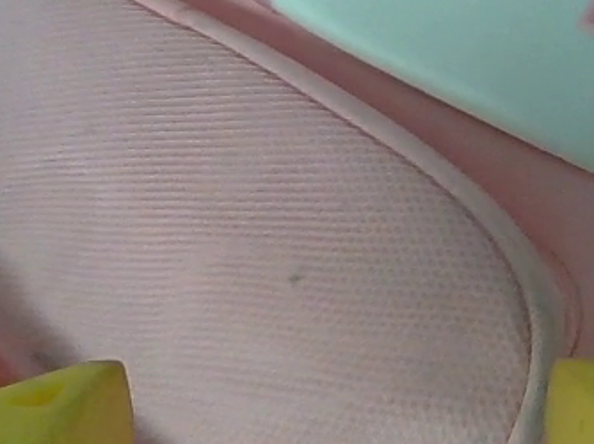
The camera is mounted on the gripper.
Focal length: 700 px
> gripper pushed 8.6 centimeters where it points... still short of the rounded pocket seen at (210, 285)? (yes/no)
No.
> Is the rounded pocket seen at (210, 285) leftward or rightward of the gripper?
Left.
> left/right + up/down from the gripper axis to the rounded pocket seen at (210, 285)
2.8 centimeters to the left; 2.6 centimeters down.
